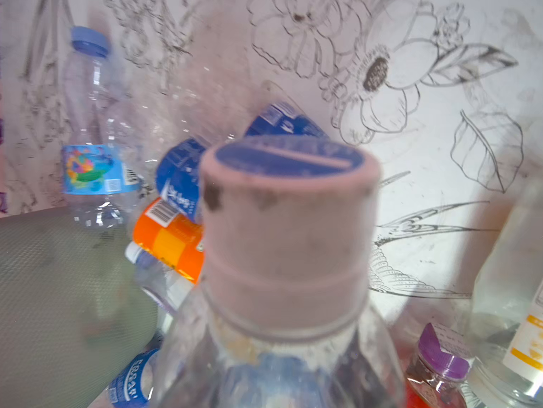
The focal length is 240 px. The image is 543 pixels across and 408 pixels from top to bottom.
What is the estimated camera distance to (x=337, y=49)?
7.34 inches

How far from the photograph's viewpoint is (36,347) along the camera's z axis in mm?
206

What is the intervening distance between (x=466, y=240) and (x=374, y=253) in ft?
0.22

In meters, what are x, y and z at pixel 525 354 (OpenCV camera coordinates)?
(0.147, 0.081, 0.139)

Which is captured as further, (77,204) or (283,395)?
(77,204)

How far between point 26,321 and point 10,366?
29 mm

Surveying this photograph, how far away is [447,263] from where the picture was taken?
0.631ft

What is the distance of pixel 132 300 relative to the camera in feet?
0.94

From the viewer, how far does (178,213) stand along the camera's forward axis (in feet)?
0.77

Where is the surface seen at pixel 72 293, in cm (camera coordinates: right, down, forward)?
(-19.2, 8.1, 23.7)

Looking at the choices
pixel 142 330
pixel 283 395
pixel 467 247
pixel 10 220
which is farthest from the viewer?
pixel 142 330

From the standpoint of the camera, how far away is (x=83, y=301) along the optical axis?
242 mm

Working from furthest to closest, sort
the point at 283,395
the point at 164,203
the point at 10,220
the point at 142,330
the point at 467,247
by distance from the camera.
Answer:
the point at 142,330 → the point at 10,220 → the point at 164,203 → the point at 467,247 → the point at 283,395

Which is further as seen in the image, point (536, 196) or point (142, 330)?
point (142, 330)

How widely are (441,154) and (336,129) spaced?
0.08m

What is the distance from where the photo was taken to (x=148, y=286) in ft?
0.87

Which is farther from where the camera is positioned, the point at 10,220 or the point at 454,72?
the point at 10,220

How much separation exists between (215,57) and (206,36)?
0.02 meters

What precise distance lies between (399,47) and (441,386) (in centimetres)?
23.4

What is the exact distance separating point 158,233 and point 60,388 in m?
0.15

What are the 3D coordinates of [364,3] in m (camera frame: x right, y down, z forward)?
(0.069, -0.138, 0.172)

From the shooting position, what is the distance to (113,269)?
0.899ft

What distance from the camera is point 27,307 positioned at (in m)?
0.21
